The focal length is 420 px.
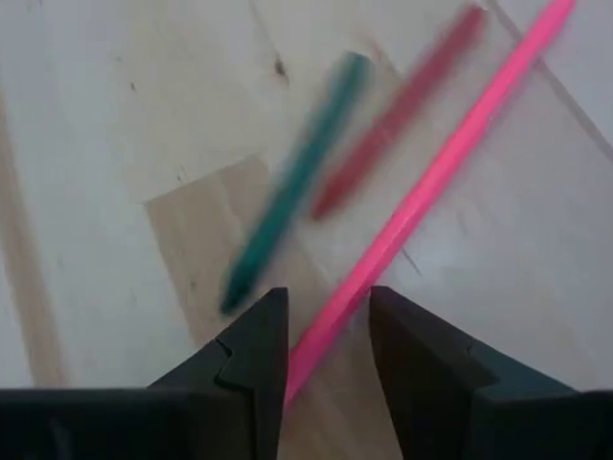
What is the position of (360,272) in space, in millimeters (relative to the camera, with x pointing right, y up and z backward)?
(15, -12, -113)

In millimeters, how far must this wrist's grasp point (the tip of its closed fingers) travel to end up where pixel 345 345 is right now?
12

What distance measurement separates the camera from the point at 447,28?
5.47 inches

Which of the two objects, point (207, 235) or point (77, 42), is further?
point (77, 42)

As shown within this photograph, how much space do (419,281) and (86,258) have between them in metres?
0.10

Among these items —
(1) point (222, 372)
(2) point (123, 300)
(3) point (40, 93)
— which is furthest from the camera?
(3) point (40, 93)

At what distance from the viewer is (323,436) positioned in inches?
4.04

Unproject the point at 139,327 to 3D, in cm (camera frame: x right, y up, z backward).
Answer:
(-4.6, -2.7, -11.1)

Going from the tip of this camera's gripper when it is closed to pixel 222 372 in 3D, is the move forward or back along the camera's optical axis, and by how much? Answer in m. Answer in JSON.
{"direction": "back", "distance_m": 0.047}

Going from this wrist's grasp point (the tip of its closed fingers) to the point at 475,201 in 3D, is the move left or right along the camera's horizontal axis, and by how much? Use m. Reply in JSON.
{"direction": "right", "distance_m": 0.042}

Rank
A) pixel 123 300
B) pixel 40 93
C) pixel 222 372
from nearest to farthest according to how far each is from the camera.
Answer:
pixel 222 372 < pixel 123 300 < pixel 40 93

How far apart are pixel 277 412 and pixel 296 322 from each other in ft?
0.10

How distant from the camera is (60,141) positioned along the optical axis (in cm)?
12.9

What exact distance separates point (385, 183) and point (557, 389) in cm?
7.4

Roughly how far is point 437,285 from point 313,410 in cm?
4.6

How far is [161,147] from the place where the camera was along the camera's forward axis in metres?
0.13

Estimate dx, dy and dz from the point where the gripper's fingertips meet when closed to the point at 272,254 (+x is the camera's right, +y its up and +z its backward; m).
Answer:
(-0.016, 0.012, -0.007)

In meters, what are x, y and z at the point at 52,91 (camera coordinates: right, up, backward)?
(-0.085, 0.046, -0.135)

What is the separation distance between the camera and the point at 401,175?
123 millimetres

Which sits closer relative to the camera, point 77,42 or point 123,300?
point 123,300

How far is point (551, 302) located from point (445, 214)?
0.117ft

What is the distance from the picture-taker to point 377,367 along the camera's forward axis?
99 mm

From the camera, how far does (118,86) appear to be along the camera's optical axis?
0.442ft

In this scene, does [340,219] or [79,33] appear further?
[79,33]

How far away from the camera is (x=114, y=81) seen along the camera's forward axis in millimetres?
135

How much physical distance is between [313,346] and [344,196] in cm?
4.3

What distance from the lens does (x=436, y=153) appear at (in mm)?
125
